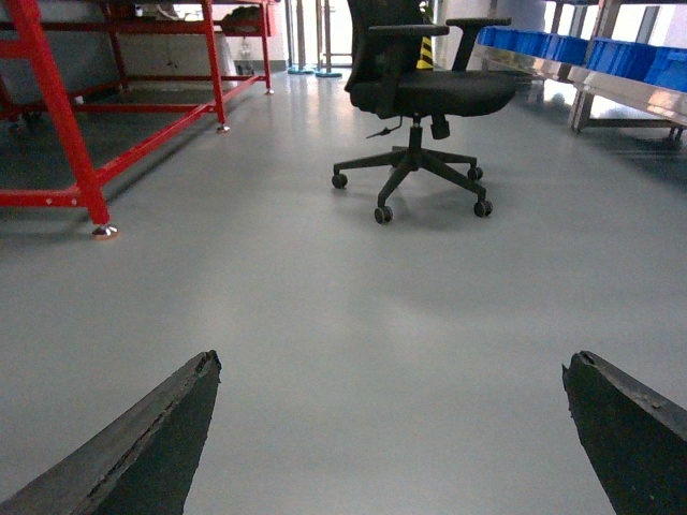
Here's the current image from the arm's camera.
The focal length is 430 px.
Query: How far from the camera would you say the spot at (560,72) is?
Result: 2.49 metres
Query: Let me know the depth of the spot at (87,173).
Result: 1.30 metres
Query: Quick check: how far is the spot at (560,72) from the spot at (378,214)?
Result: 1.78 metres
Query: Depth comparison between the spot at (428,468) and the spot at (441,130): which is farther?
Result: The spot at (441,130)
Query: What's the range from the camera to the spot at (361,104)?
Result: 1.49 metres
